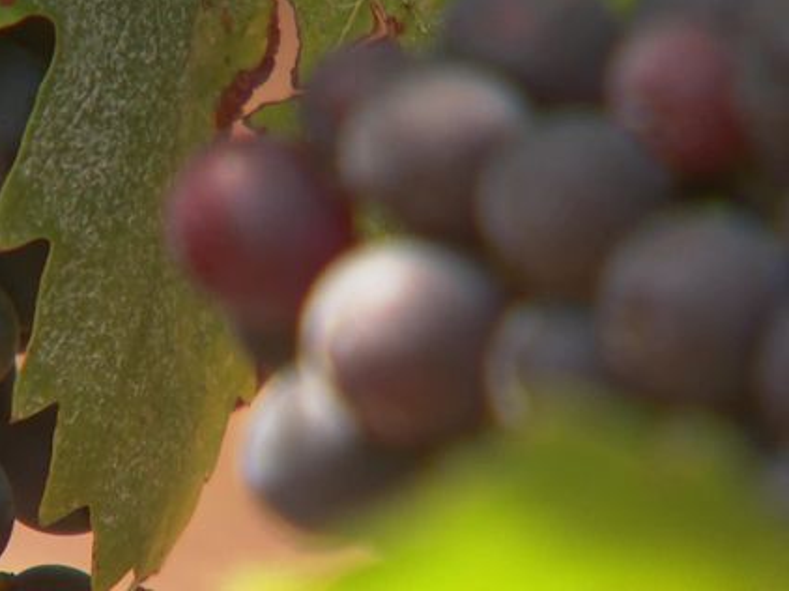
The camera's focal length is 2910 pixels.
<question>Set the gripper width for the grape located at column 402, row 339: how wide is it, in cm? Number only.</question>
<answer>1.3</answer>
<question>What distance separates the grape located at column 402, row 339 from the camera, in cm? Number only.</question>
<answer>18.6</answer>
